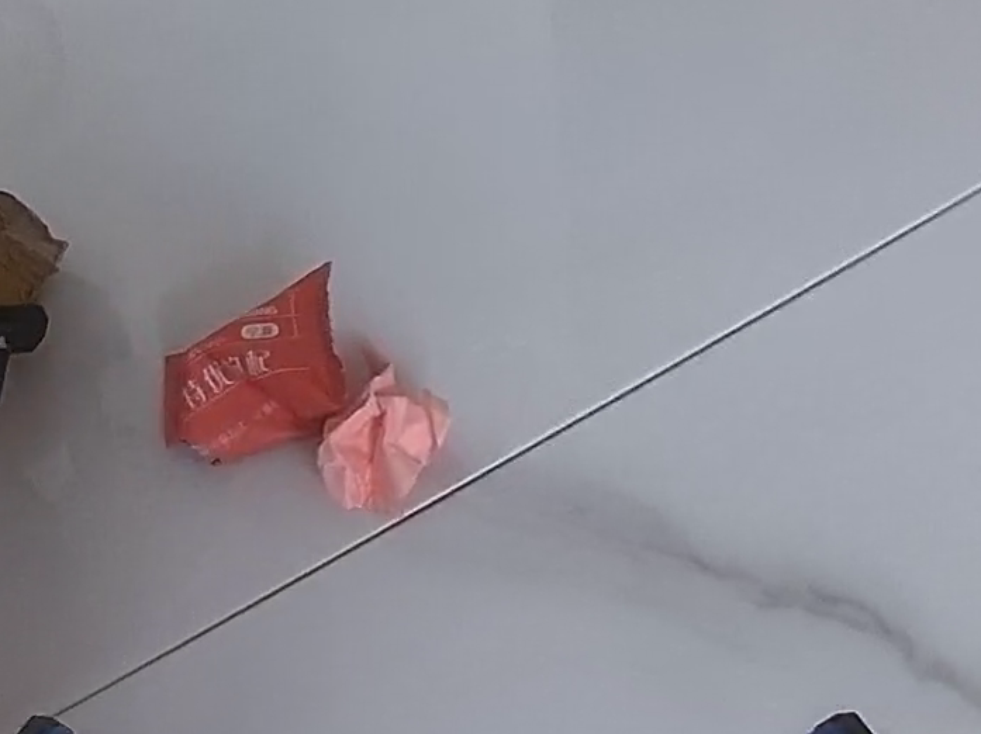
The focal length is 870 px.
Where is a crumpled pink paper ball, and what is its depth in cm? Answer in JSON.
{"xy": [383, 438], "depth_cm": 25.2}
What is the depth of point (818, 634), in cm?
23.2
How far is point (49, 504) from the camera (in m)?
0.29
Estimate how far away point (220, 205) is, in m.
0.33
